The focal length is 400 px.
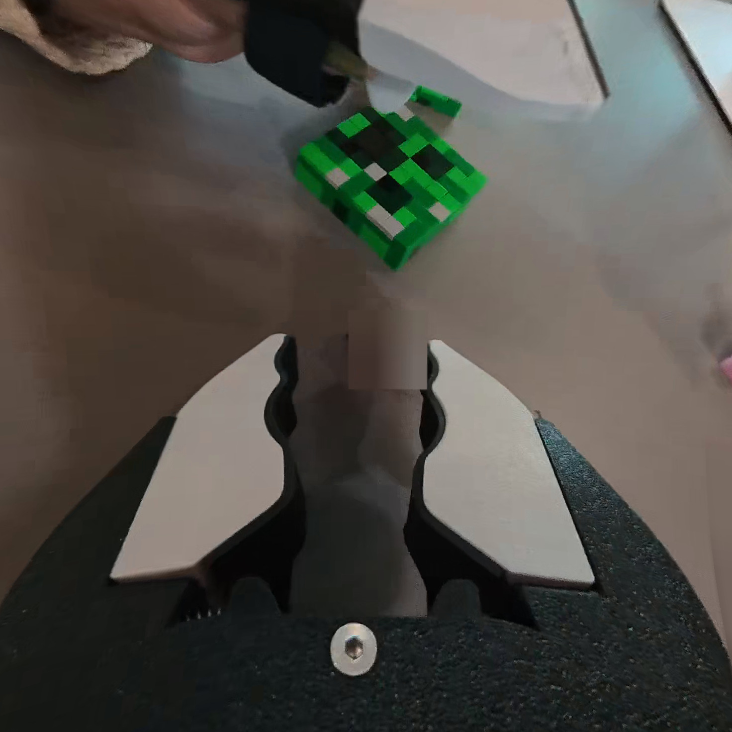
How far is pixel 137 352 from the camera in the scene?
5.56 inches

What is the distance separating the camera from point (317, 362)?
0.158 metres

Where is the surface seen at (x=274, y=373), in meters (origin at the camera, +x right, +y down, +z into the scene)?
(-0.025, 0.002, 0.105)

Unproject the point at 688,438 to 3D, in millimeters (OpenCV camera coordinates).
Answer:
(151, 35, 192)

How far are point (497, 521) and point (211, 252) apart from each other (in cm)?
14.7

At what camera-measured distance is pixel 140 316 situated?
0.146 m

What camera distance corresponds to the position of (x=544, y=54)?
0.278 feet

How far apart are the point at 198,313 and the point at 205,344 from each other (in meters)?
0.014

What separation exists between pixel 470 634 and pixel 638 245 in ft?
0.832

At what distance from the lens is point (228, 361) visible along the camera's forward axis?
5.86 inches

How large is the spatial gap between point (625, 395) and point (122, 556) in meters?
0.207

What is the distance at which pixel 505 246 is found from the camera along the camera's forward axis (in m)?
0.207

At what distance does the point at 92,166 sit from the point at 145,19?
0.061m

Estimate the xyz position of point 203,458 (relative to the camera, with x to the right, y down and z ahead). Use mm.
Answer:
(-33, 19, 80)

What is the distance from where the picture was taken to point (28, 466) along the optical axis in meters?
0.120

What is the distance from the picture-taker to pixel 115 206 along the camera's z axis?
0.159 metres

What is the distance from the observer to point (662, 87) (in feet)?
1.002

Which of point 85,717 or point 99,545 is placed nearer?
point 85,717

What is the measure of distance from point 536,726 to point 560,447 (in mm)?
53
